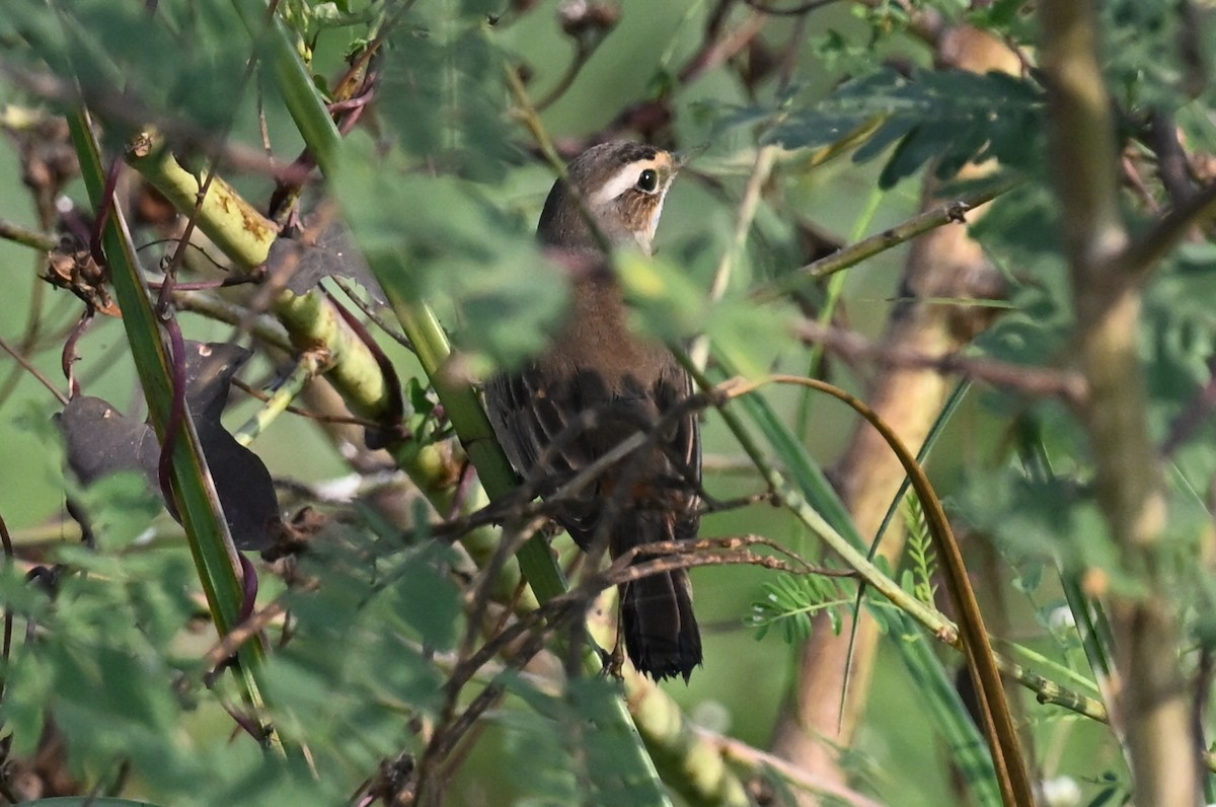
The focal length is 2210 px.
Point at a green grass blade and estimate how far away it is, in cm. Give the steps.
Pixel: (160, 405)
Edges: (78, 113), (257, 706)
Size in pixels = √((257 - 78)² + (706 - 113)²) = 619 px
True size ≈ 14.4 cm
Depth = focal length × true size / size in pixels = 2210 × 14.4 / 619 = 51.4 cm
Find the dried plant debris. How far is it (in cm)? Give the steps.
Pixel: (219, 447)
Edges: (71, 400), (273, 484)
Size in pixels = √((273 - 71)² + (484 - 400)²) = 219 px
True size ≈ 5.5 cm
Depth = focal length × true size / size in pixels = 2210 × 5.5 / 219 = 55.5 cm
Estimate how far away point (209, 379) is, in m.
0.574
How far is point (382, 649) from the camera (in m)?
0.396
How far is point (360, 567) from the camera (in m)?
0.425
